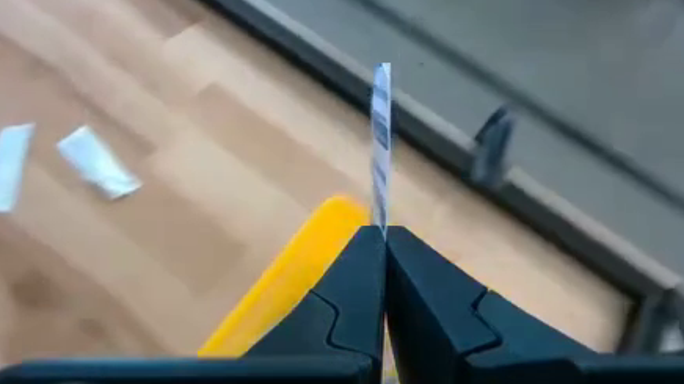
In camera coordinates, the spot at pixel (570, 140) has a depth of 1.69 meters.
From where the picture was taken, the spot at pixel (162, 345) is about 0.29 meters away.
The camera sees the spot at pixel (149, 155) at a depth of 0.34 meters.
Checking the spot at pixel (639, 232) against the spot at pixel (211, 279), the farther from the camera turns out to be the spot at pixel (639, 232).
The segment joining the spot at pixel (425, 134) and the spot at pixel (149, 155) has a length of 0.20 meters.
